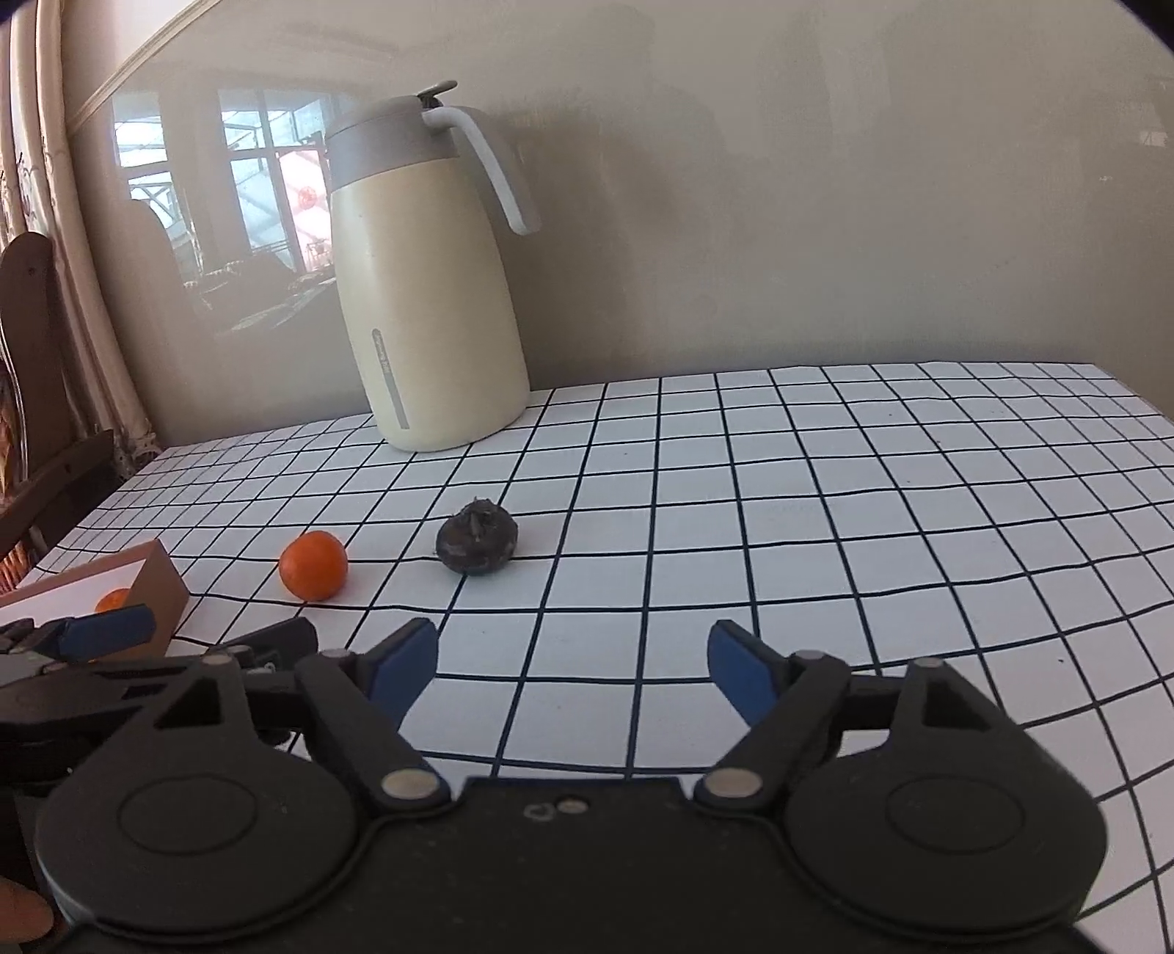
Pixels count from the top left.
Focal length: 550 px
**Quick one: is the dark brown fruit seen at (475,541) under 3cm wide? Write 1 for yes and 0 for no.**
0

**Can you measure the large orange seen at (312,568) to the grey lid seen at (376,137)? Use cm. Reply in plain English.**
It's about 29cm.

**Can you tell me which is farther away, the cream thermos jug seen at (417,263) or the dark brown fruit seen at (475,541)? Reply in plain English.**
That would be the cream thermos jug.

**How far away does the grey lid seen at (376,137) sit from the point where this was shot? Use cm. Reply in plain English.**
Roughly 30cm from the viewpoint.

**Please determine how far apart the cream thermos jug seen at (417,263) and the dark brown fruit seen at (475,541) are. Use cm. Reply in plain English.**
Roughly 21cm.

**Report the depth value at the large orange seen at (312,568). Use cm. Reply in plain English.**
Around 26cm.

